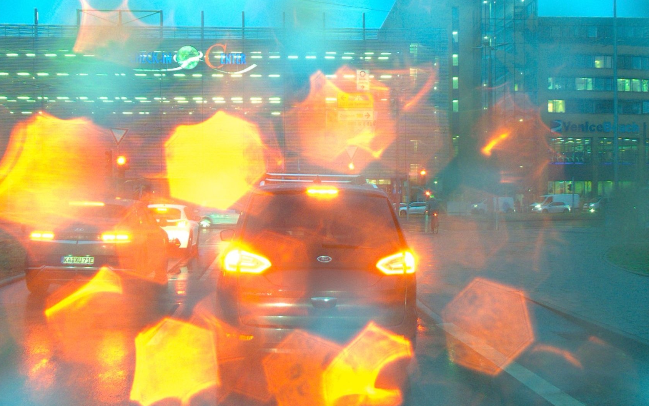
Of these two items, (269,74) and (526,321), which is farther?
(269,74)

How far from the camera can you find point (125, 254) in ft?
33.3

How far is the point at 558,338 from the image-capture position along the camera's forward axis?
757cm

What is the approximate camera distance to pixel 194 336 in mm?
4883

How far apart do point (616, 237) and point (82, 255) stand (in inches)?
710

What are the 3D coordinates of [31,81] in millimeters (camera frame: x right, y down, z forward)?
(-37703, -14899, 79512)

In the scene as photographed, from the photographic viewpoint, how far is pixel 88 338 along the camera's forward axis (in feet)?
32.4

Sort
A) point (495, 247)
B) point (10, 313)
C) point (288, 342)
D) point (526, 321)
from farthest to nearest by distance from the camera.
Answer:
point (495, 247), point (10, 313), point (526, 321), point (288, 342)

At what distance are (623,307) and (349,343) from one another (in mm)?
5452

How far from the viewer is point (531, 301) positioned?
977cm

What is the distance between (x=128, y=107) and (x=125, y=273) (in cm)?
1713

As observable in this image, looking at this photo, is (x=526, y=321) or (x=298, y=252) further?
(x=526, y=321)

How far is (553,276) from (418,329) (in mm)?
7667

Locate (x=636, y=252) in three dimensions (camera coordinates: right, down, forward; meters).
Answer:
(8.09, 1.22, 16.18)

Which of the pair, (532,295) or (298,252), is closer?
(298,252)

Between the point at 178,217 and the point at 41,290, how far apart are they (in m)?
8.31

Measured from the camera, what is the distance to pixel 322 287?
16.5 ft

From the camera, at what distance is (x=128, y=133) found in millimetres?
25872

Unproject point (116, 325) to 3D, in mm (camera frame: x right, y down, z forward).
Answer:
(-3362, 1890, 9979)

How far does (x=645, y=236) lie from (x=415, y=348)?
1948 centimetres

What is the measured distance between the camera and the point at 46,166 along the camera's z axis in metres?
53.8

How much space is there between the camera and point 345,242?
5.09 meters

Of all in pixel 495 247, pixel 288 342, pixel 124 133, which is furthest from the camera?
pixel 124 133
